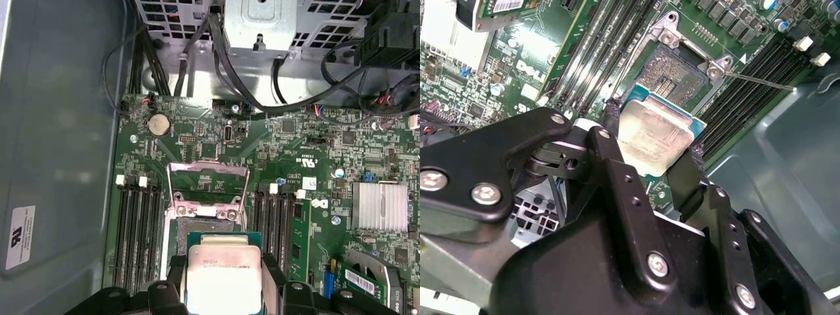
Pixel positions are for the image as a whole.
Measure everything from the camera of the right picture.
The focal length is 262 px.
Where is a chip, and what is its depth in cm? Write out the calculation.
Location: (653, 137)
Endpoints: (620, 115), (681, 154)
Apparent size = √((681 − 620)² + (154 − 115)²) = 72 px
Physical size ≈ 4.2 cm
Distance = focal length × physical size / apparent size = 262 × 4.2 / 72 = 15.3 cm
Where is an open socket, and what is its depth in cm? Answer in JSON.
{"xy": [673, 75], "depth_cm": 21.2}
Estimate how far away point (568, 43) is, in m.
0.180
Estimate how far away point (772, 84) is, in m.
0.214
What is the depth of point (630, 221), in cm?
6.9
